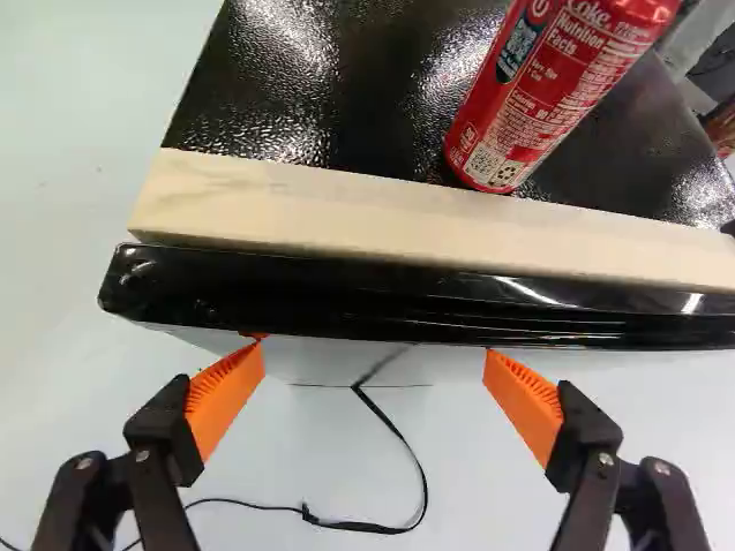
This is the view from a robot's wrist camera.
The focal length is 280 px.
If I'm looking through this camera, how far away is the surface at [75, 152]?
I'd estimate 100.6 centimeters.
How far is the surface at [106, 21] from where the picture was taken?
Approximately 132.3 centimeters.
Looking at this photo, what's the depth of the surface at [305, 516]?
71.1 centimeters, roughly.
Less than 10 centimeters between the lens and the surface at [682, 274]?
No
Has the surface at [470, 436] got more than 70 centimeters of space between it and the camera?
Yes
